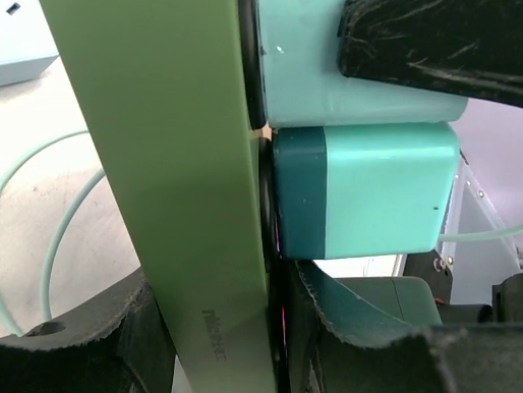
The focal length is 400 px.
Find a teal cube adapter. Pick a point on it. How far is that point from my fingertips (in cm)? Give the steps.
Where the fingertips would meet: at (233, 244), depth ≈ 14.8 cm
Teal cube adapter: at (363, 190), depth ≈ 9.6 cm
Ahead = object depth − fingertip depth = 9.6 − 14.8 = -5.2 cm
Right of the fingertips ≈ 3.4 cm
Down from the fingertips ≈ -2.1 cm
Total distance = √(ahead² + right² + down²) = √((-5.2)² + 3.4² + (-2.1)²) = 6.6 cm
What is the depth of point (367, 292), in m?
0.158
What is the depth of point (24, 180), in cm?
17.8
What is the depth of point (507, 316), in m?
0.277
